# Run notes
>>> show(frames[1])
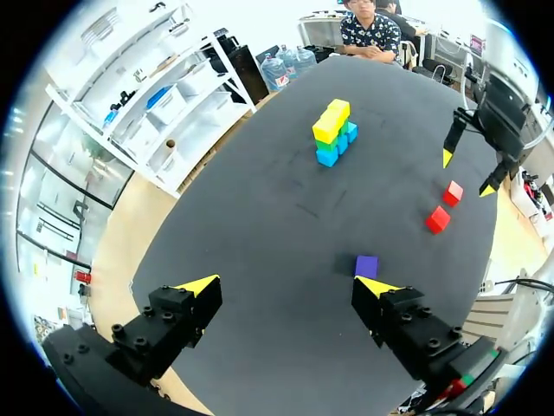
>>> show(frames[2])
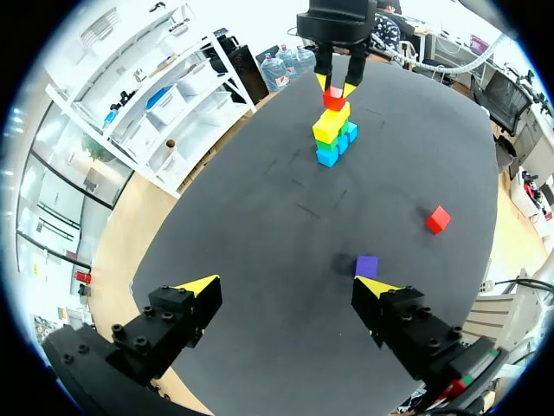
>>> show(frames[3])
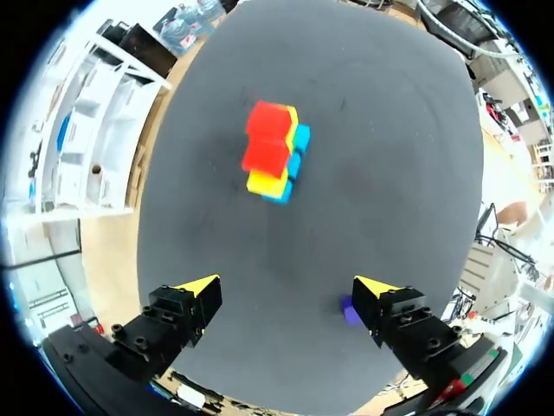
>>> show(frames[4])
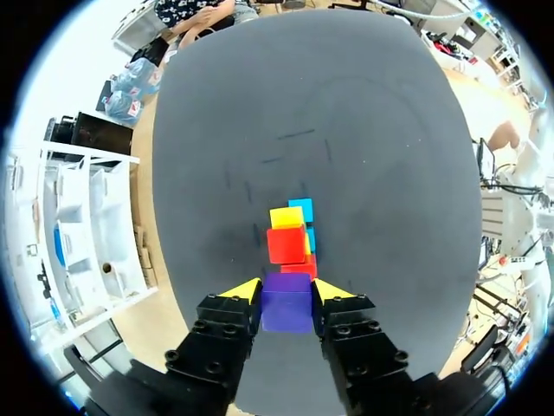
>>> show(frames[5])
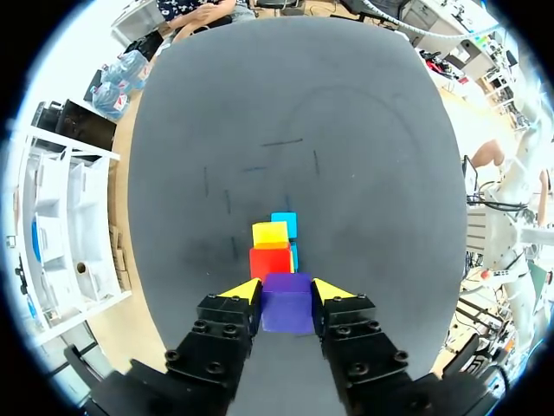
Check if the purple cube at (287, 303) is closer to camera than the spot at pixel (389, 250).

yep

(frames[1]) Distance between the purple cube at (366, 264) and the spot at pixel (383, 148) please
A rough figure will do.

239 millimetres

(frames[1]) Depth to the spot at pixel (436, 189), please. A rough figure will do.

252 millimetres

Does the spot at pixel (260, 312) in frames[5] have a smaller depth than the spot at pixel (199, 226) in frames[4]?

yep

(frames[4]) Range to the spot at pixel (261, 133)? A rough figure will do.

269 millimetres

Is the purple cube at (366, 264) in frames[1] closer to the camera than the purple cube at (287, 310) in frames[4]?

nope

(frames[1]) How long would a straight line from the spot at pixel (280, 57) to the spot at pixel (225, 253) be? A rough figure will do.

2138 millimetres

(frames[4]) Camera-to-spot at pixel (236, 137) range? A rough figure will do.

275 millimetres

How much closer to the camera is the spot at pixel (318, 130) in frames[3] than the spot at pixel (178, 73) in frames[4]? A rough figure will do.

41 millimetres

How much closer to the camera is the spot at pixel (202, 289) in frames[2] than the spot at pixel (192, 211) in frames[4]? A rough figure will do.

208 millimetres

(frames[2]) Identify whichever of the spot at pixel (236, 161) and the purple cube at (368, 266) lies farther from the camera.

the spot at pixel (236, 161)

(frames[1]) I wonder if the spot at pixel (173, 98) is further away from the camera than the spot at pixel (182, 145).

nope

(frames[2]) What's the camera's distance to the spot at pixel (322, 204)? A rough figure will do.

311 millimetres

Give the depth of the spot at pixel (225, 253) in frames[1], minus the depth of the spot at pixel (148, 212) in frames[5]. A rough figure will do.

77 millimetres

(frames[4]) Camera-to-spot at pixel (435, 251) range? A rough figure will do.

236 millimetres

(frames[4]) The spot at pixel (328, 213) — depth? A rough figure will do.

261 millimetres

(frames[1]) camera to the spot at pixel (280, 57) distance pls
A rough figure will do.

1489 millimetres

